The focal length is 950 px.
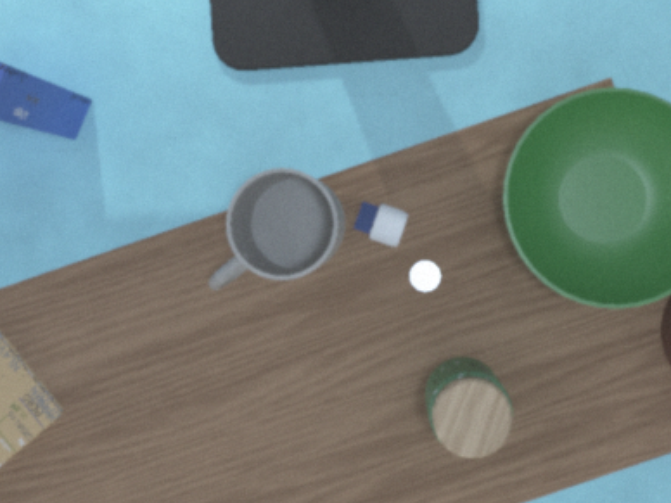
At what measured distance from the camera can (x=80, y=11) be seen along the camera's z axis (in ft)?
2.598

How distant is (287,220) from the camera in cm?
78.2

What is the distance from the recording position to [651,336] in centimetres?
77.2

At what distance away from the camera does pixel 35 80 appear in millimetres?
669

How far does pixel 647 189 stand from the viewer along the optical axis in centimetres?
76.4

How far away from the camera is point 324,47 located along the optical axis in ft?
2.529

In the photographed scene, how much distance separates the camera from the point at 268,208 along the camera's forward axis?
0.783 m

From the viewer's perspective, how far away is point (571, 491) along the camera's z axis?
0.780 meters

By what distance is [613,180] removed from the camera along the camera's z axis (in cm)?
76.6
